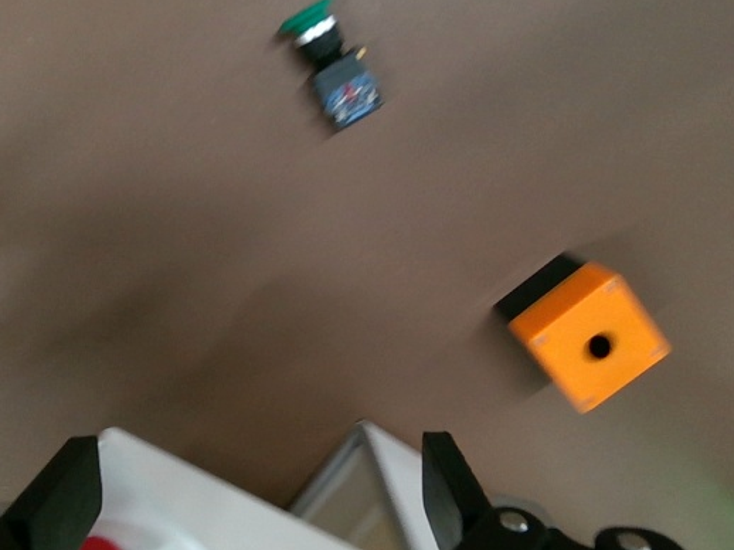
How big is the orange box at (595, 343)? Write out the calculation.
Actual size ≈ 10.0 cm
Opposite edges: (540, 269), (626, 385)
Size in the image = √((626 − 540)² + (385 − 269)²) = 144 px
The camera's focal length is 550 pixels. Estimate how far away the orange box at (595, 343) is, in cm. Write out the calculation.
Distance from the camera = focal length × actual size ÷ size in the image = 550 × 10.0 ÷ 144 = 38.2 cm
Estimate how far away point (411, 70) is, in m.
0.381
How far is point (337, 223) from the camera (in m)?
0.406
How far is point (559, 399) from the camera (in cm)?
45.9
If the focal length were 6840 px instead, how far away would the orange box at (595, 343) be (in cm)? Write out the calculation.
Distance from the camera = focal length × actual size ÷ size in the image = 6840 × 10.0 ÷ 144 = 475.0 cm
